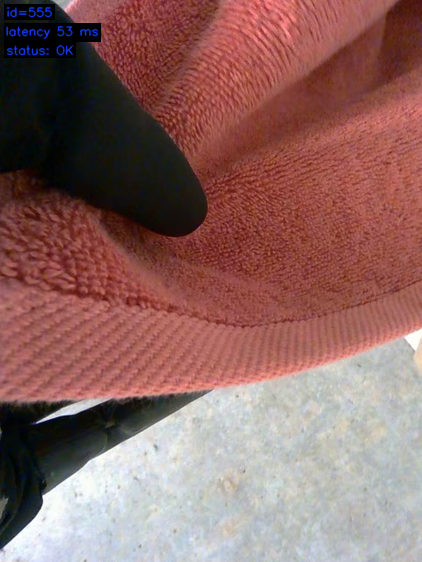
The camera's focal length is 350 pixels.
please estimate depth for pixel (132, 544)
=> Approximately 0.563 m.
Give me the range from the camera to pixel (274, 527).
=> Approximately 0.553 m.
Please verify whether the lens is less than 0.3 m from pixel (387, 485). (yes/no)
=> No.
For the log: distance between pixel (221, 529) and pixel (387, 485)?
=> Approximately 0.279 m.
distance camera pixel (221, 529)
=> Approximately 0.559 m.
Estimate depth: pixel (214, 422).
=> Approximately 0.616 m.
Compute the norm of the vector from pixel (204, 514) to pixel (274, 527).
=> Approximately 0.116 m.
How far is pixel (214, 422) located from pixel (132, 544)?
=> Approximately 0.232 m.
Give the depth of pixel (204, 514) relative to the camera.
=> Approximately 0.569 m.
